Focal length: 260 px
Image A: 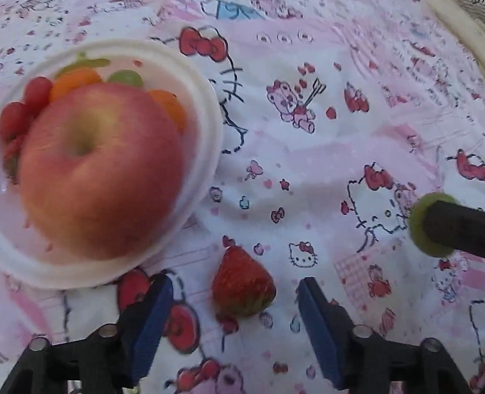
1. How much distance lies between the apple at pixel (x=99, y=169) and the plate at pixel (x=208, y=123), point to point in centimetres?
9.2 centimeters
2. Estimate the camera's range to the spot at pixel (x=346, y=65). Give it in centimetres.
20.5 centimeters
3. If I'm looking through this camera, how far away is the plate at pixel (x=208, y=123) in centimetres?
15.8 centimeters
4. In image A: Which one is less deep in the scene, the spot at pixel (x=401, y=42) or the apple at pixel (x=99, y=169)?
The apple at pixel (x=99, y=169)
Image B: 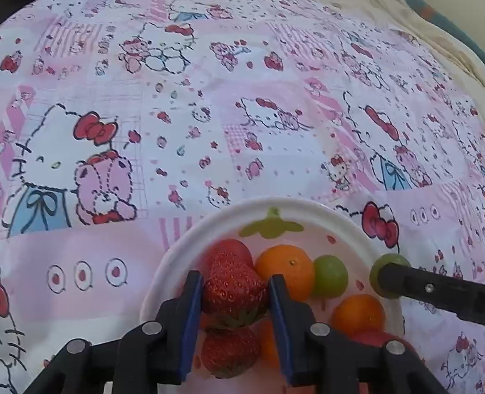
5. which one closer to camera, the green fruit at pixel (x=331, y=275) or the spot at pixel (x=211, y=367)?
The spot at pixel (x=211, y=367)
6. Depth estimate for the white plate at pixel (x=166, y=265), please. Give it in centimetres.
14.4 centimeters
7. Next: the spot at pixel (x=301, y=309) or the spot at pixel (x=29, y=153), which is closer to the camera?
The spot at pixel (x=301, y=309)
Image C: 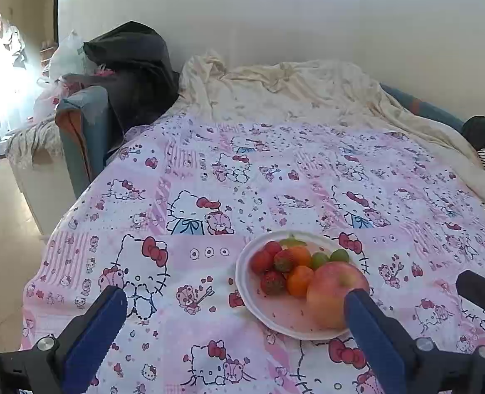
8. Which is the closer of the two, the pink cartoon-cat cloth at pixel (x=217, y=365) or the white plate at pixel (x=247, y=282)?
The pink cartoon-cat cloth
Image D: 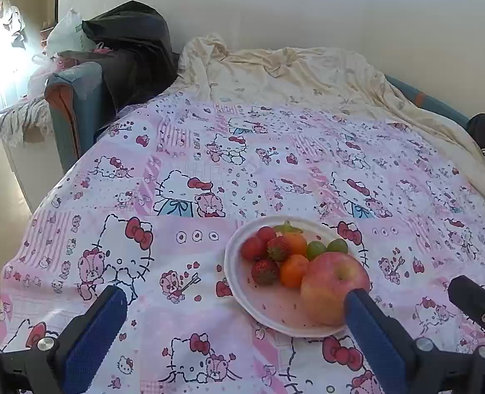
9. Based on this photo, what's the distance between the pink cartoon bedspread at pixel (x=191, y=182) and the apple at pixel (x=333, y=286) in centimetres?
30.2 centimeters
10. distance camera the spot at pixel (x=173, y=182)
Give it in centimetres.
43.8 centimeters
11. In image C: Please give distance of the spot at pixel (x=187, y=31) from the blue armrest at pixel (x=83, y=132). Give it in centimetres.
121.0 centimeters
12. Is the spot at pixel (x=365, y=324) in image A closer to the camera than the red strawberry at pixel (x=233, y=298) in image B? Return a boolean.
False
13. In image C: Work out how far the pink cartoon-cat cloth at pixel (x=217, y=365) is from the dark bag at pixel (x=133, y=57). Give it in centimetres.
120.8 centimeters
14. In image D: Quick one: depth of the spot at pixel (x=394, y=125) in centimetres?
93.7 centimeters
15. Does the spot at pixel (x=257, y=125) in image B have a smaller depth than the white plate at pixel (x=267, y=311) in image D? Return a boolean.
True
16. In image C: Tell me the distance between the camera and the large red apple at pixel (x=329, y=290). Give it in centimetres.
26.5 centimeters
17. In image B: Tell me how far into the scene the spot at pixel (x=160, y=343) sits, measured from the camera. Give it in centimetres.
6.8 centimeters
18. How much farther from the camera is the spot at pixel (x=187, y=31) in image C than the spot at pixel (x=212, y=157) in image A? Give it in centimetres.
114.4 centimeters
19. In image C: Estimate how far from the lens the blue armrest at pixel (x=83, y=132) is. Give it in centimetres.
44.5 centimeters
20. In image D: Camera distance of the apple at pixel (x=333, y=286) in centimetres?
23.8 centimeters
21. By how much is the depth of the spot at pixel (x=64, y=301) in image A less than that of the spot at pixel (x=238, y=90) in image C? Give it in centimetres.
117.5 centimeters
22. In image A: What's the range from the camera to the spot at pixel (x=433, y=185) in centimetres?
17.6 centimeters
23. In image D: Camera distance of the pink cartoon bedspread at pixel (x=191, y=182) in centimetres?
44.9 centimeters
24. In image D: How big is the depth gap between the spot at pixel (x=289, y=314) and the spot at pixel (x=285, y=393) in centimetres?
8.9 centimeters
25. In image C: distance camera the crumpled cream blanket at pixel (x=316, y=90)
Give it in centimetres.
134.0 centimeters
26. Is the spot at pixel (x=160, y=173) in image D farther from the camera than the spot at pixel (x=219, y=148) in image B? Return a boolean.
True
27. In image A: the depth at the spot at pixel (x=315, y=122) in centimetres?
18.7 centimeters
